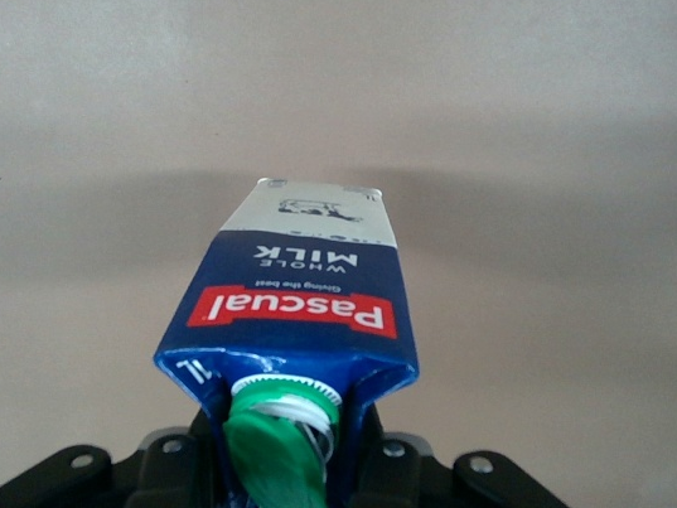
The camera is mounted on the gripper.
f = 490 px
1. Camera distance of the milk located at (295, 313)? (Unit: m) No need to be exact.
About 0.13 m.
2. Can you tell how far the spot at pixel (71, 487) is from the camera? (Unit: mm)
About 100 mm.
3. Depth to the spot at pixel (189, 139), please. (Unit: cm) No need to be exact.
About 45 cm.
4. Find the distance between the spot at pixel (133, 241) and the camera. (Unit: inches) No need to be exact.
About 19 in.
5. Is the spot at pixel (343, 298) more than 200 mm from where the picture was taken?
Nope.
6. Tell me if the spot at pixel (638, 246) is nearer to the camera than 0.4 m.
Nope.
